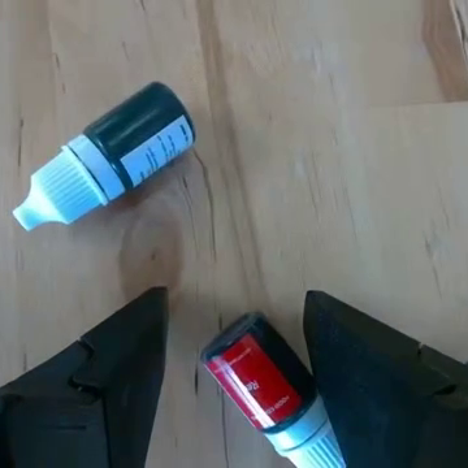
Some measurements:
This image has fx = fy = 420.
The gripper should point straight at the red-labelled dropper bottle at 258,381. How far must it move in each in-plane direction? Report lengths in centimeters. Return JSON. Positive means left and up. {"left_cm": -0.2, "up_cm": -0.7}
